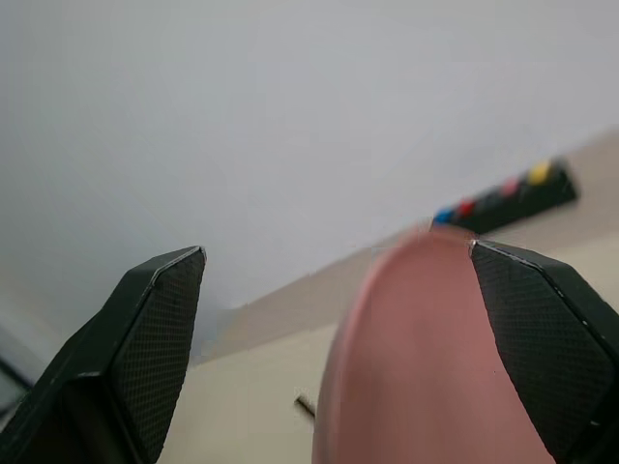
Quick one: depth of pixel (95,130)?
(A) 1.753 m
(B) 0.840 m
B
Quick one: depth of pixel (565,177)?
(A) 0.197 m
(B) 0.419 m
B
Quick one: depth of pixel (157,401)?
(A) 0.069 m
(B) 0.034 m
A
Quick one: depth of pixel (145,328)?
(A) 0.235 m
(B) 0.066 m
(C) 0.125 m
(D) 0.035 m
B
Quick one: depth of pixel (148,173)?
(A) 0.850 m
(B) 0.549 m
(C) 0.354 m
A
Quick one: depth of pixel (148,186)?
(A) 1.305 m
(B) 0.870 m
B
